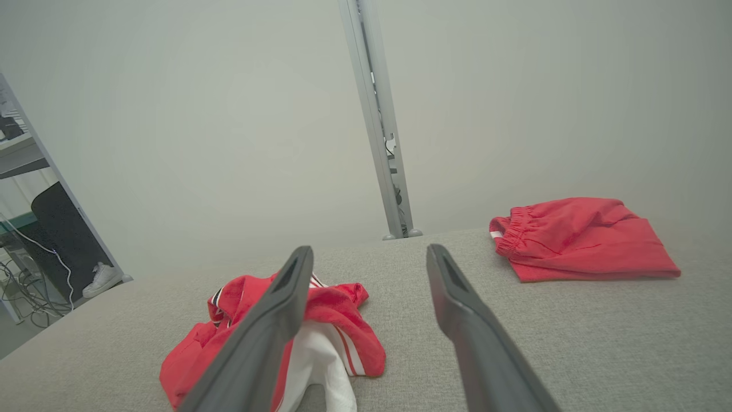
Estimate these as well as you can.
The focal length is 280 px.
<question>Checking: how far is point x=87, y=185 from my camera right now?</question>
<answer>85.1 cm.</answer>
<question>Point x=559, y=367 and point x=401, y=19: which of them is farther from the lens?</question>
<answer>Point x=401, y=19.</answer>
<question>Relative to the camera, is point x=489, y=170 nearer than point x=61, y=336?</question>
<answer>No.</answer>
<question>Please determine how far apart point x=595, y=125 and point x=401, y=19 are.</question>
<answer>47.4 cm.</answer>
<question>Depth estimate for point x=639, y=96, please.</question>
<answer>56.0 cm.</answer>
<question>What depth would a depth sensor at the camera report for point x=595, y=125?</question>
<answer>59.9 cm.</answer>
